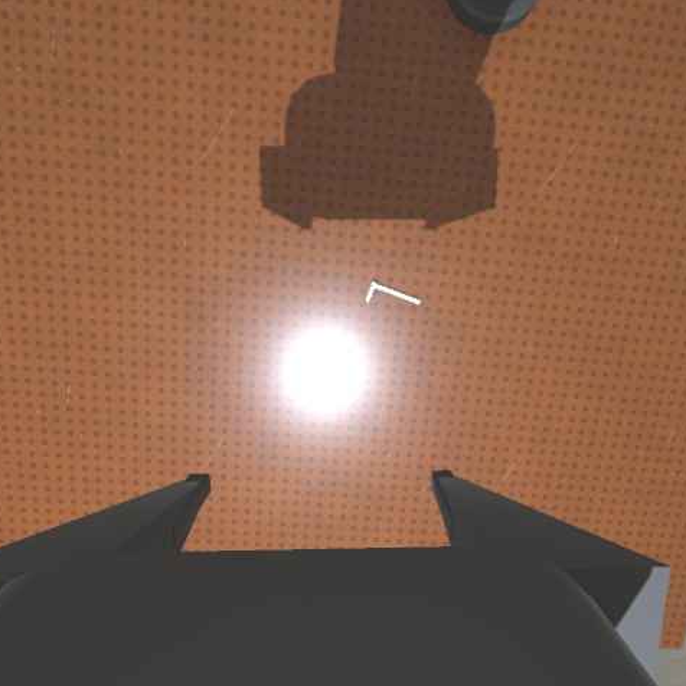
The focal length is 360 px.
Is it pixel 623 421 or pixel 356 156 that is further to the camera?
pixel 623 421

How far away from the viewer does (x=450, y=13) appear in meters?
0.322

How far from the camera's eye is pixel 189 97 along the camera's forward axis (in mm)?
340

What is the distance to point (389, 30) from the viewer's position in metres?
0.325

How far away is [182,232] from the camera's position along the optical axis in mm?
365

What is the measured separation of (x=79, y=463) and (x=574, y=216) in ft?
1.918

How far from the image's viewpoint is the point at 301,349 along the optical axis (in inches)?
15.24

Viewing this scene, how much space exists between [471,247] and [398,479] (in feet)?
0.873

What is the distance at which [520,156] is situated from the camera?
1.132ft

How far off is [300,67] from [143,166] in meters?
0.176

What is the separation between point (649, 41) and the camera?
32.3 cm

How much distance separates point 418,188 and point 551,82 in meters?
0.158

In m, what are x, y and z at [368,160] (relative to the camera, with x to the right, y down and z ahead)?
(0.025, -0.178, 0.348)

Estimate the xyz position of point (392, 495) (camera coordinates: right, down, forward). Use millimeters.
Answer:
(58, 173, 420)

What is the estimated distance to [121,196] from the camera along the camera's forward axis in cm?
35.9

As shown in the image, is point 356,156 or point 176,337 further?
point 176,337
